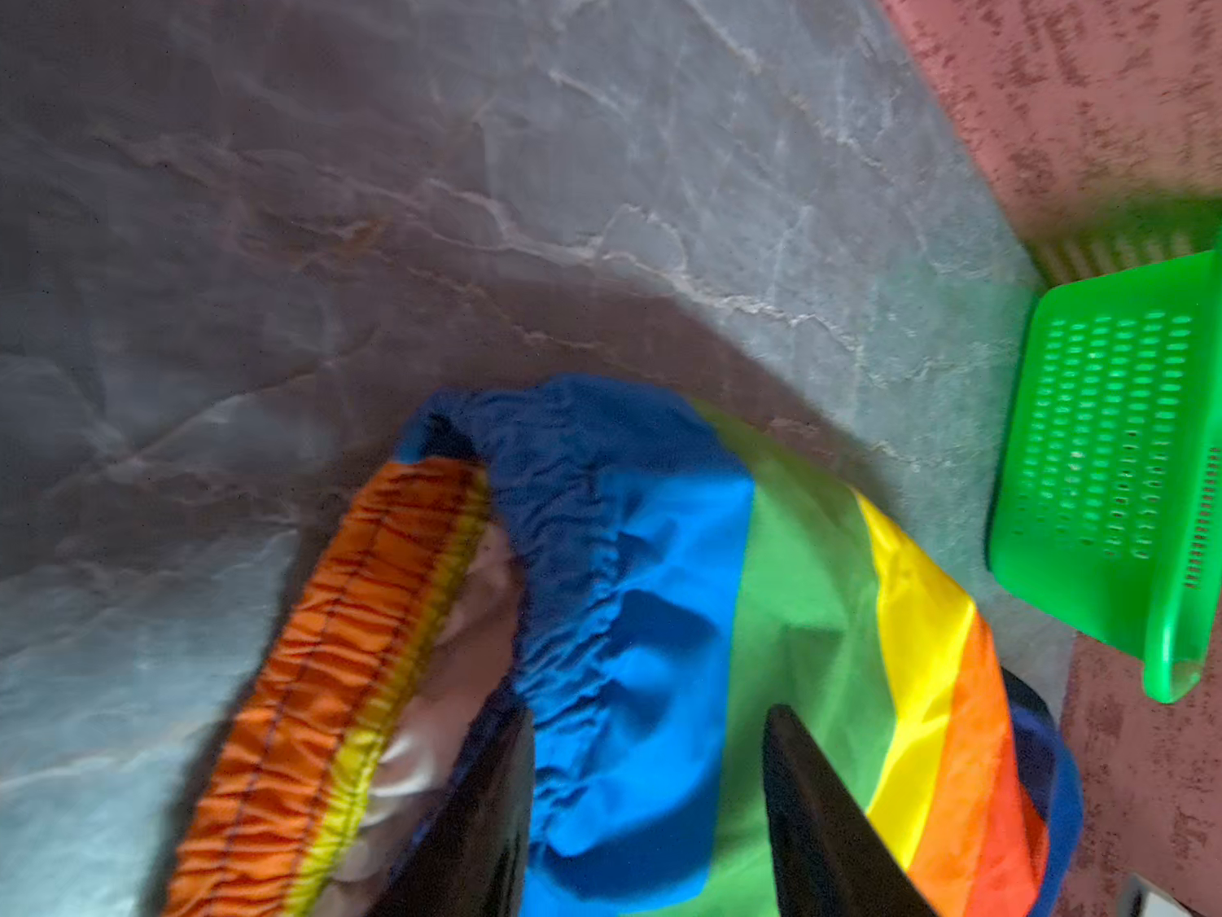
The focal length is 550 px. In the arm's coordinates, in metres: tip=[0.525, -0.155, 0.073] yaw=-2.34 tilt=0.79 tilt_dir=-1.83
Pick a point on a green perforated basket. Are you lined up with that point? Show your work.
Green perforated basket: at (1112, 524)
Going straight down, the gripper lands at: (622, 726)
Error right in the picture ≈ 0.335 m
Error up in the picture ≈ -0.027 m (as if seen from straight overhead; perspective puts the point's pixel above the landing spot)
Picture right, in the arm's axes = (cos(yaw), sin(yaw)) = (cos(-2.34), sin(-2.34)) = (-0.696, -0.718)
Picture up, in the arm's axes = (-sin(yaw), cos(yaw)) = (0.718, -0.696)
Move = error right × picture right + error up × picture up = 0.335 × (-0.696, -0.718) + (-0.027) × (0.718, -0.696) = (-0.253, -0.222) m
Target = tip + move = (0.525, -0.155) + (-0.253, -0.222) = (0.272, -0.377) m
Length of the move = √((-0.253)² + (-0.222)²) = 0.337 m
Lined up (within 0.02 m)? 0.337 ≥ 0.02, so no
